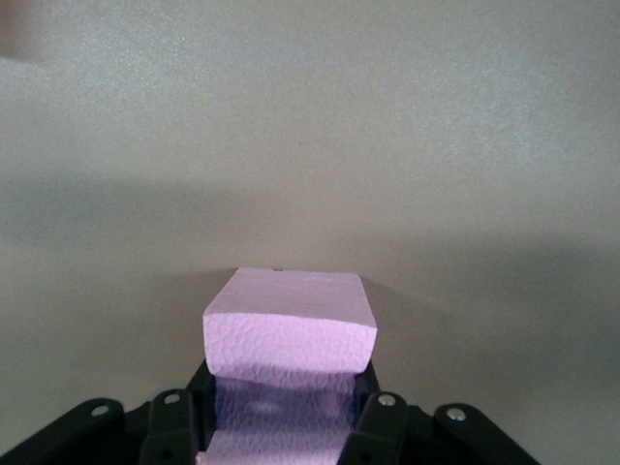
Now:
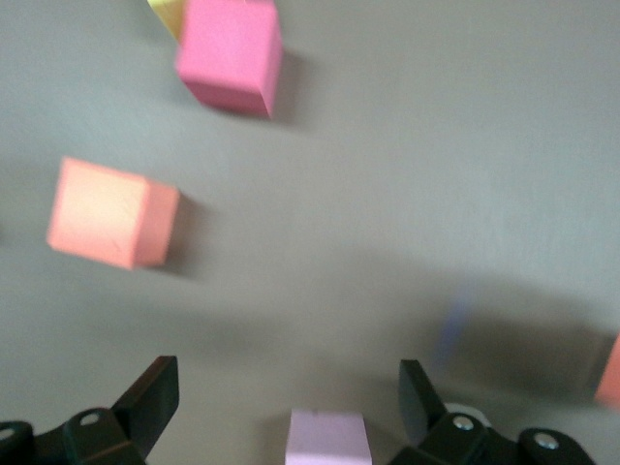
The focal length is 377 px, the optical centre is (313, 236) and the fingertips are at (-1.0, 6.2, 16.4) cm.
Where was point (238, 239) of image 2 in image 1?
out of view
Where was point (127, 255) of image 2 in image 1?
out of view
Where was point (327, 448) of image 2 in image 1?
[290, 304]
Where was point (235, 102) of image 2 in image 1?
out of view
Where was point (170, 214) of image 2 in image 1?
out of view
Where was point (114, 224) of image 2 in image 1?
out of view
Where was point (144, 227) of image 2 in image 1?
out of view
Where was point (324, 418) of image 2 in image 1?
[293, 275]
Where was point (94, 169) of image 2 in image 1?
out of view
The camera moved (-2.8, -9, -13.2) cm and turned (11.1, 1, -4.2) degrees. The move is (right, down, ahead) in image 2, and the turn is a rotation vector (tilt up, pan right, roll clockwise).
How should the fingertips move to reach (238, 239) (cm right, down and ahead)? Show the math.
Same point in image 1: out of view, so can't triangulate
Depth by eye ≈ 31.3 cm
Right of the camera = (x - centre x) · depth / focal length = (238 - 313) · 31.3 / 377 = -6.2 cm
Down from the camera = (y - centre y) · depth / focal length = (239 - 236) · 31.3 / 377 = 0.2 cm
From the fingertips = (right, down, depth) - fingertips = (-6.2, 0.2, 31.3) - (-1.0, 6.2, 16.4) = (-5.2, -6.0, 14.9) cm
Between the fingers? no
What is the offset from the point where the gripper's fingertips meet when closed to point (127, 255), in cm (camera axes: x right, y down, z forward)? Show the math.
Same point in image 1: out of view, so can't triangulate
Depth by eye ≈ 25.4 cm
Right of the camera = (x - centre x) · depth / focal length = (127 - 313) · 25.4 / 377 = -12.5 cm
Down from the camera = (y - centre y) · depth / focal length = (255 - 236) · 25.4 / 377 = 1.3 cm
From the fingertips = (right, down, depth) - fingertips = (-12.5, 1.3, 25.4) - (-1.0, 6.2, 16.4) = (-11.5, -4.9, 9.0) cm
Between the fingers? no
